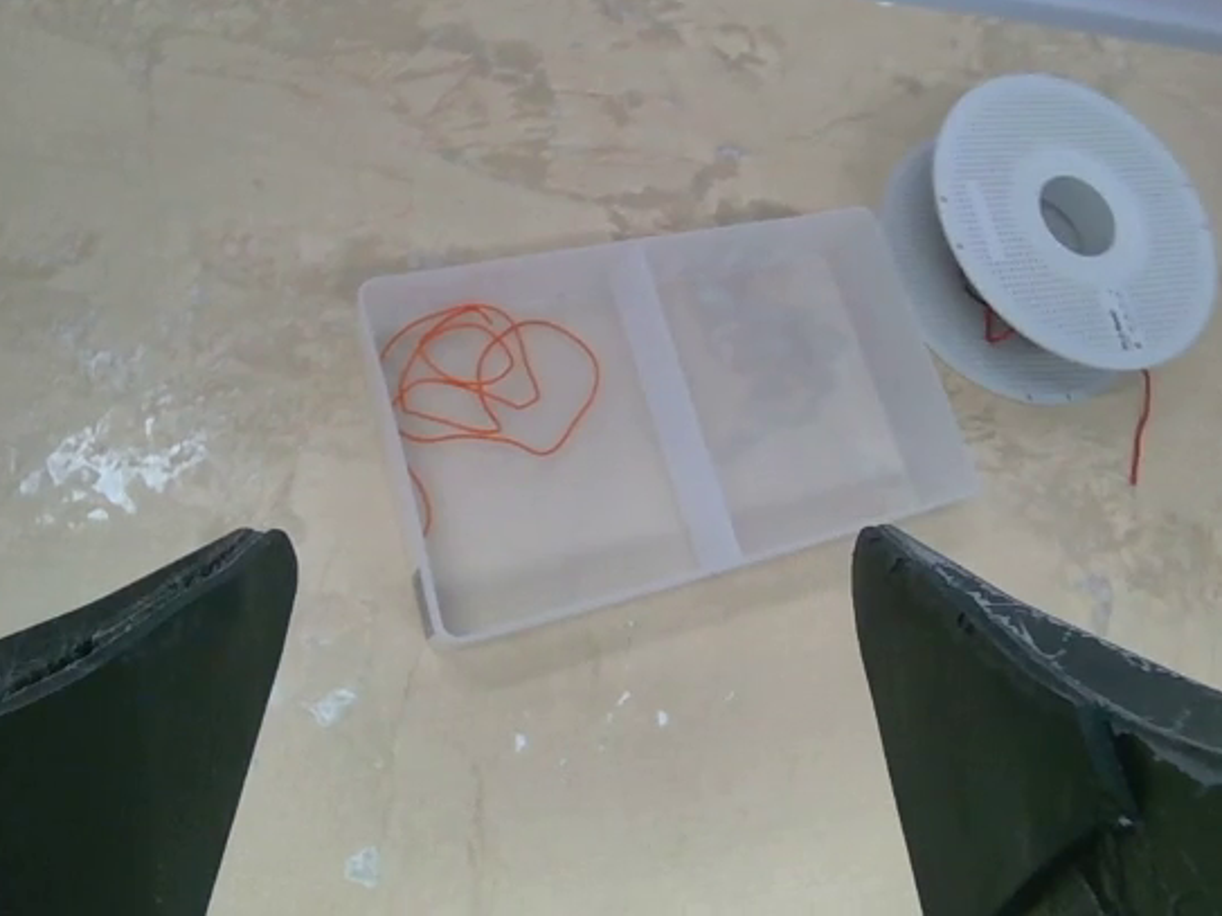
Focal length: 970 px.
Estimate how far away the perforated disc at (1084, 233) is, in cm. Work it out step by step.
Real size ~ 19.7 cm
Edge pixels: (956, 106), (1192, 341)
Size in pixels = sqrt((1192 - 956)**2 + (341 - 106)**2) = 333 px
Depth = focal length * real size / size in pixels = 970 * 19.7 / 333 = 57.4 cm
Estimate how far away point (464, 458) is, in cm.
48.9
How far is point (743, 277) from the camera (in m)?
0.57
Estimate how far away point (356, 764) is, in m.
0.43
